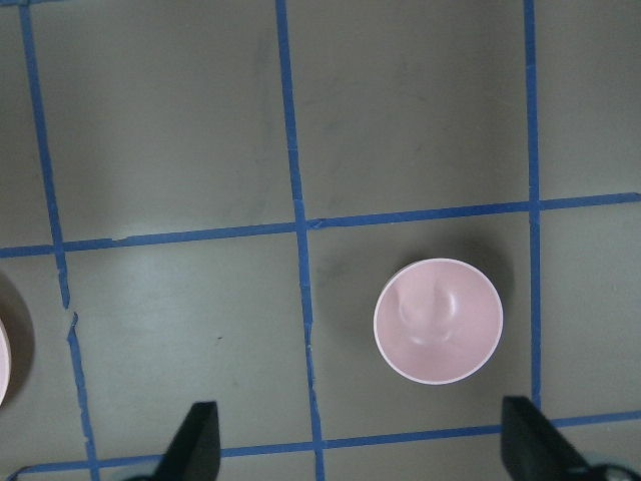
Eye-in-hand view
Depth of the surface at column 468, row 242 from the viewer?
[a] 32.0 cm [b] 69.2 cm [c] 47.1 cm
c
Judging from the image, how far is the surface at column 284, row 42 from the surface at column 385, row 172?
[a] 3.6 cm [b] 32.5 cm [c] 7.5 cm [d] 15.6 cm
d
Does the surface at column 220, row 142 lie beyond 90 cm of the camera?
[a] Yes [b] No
b
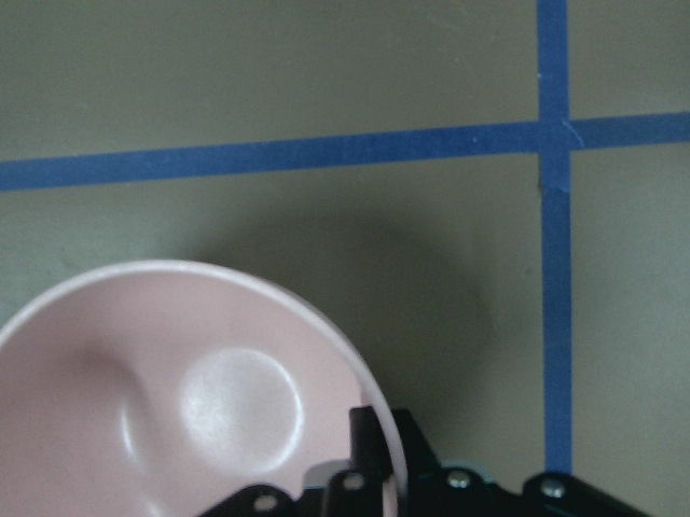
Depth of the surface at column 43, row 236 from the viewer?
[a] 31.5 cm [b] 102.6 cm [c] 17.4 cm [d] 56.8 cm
c
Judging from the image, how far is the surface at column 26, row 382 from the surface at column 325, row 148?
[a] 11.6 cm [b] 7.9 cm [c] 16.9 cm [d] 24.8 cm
a
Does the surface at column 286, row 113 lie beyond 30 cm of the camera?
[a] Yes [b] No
b
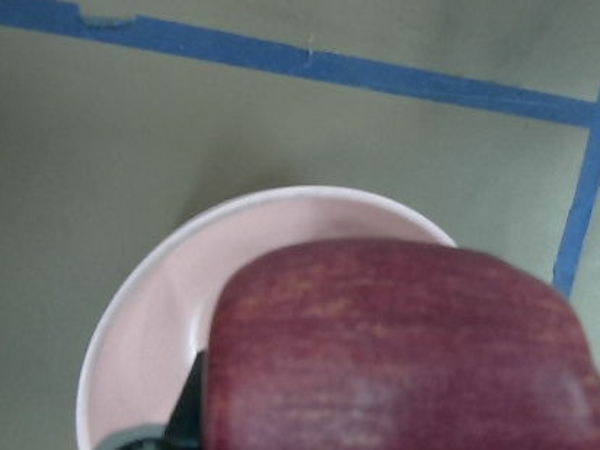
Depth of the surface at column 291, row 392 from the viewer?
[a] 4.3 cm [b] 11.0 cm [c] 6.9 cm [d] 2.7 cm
b
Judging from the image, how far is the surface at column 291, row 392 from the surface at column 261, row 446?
0.9 cm
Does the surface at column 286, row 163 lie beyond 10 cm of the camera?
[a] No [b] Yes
b
